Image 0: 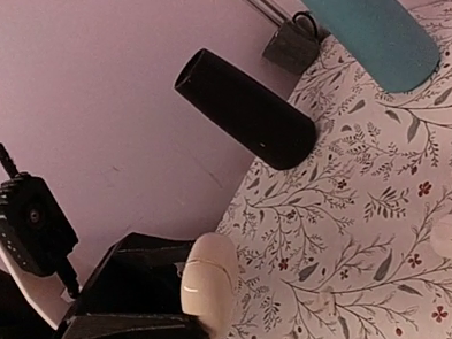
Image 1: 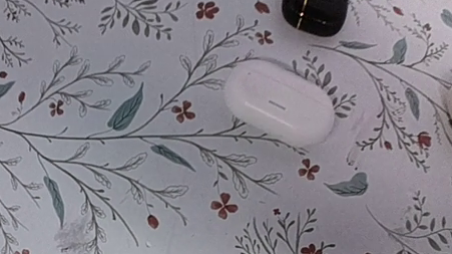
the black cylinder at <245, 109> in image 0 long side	22.2 centimetres
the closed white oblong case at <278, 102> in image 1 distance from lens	17.9 centimetres
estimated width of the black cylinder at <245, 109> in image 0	8.6 centimetres
